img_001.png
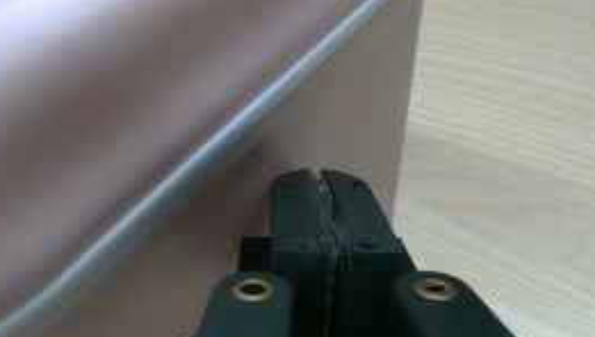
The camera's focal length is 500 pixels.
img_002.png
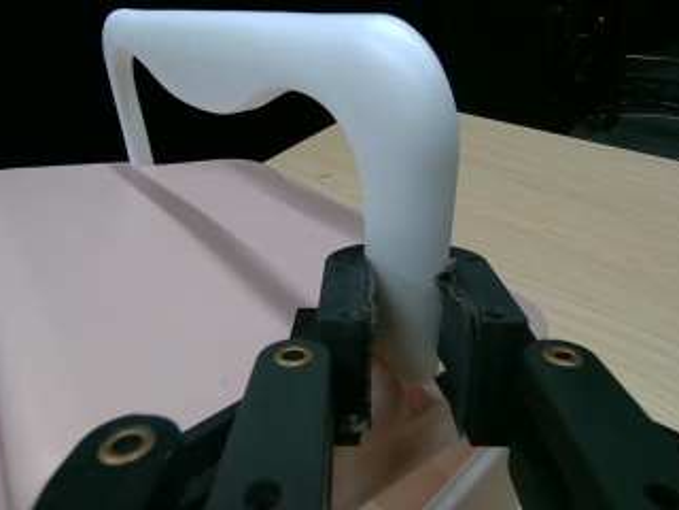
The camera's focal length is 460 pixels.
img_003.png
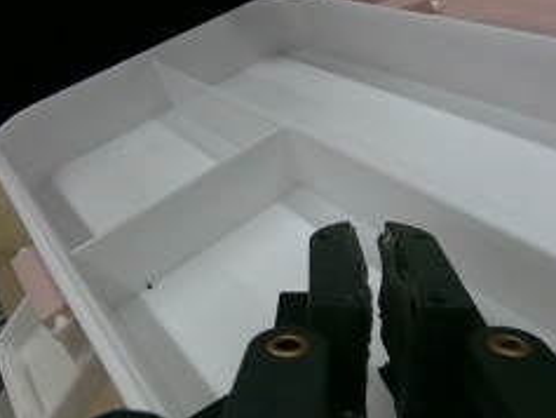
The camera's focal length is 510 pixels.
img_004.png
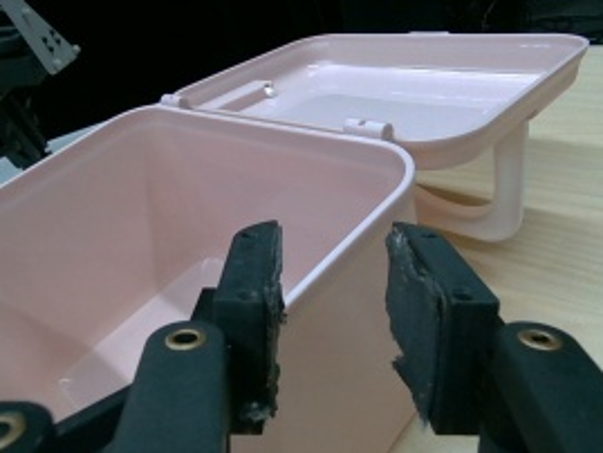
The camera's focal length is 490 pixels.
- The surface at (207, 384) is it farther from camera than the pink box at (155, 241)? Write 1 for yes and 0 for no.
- 0
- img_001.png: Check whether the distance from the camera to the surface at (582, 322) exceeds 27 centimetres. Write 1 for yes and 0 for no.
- 0
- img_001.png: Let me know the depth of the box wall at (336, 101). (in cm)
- Approximately 12.5 centimetres.
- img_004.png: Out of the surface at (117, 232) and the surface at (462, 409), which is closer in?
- The surface at (462, 409).
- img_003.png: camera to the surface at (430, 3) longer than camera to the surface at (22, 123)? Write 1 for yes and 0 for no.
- 1
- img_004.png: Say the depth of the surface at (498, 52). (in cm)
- Approximately 29.8 centimetres.
